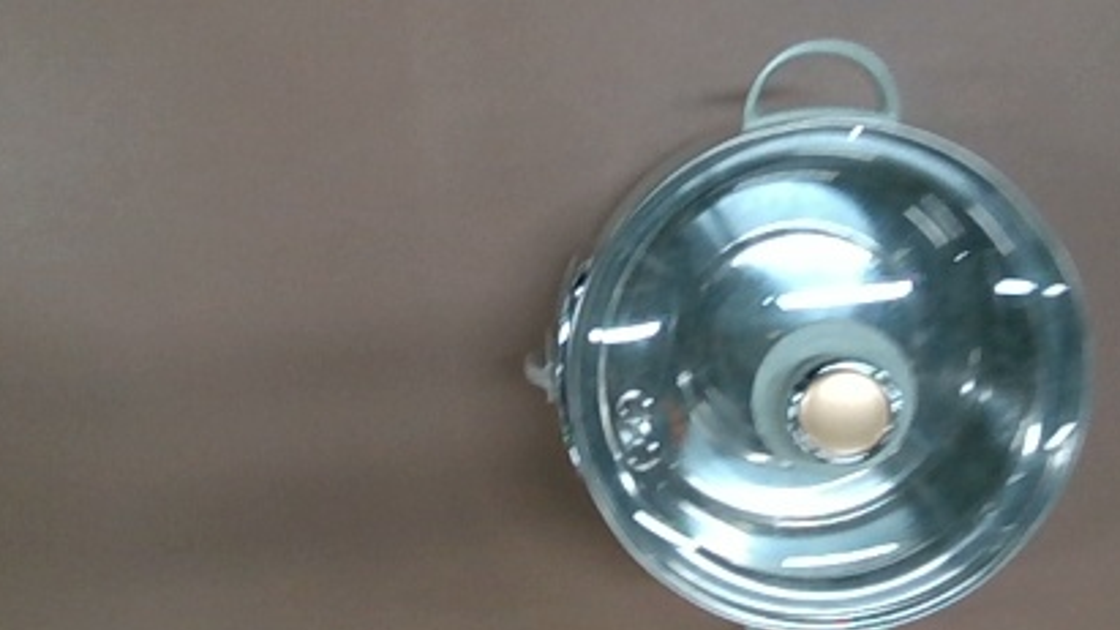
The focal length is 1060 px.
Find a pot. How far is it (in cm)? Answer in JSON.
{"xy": [813, 369], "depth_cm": 44.2}
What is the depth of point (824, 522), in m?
0.573
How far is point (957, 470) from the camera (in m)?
0.553
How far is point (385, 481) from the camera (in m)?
0.630
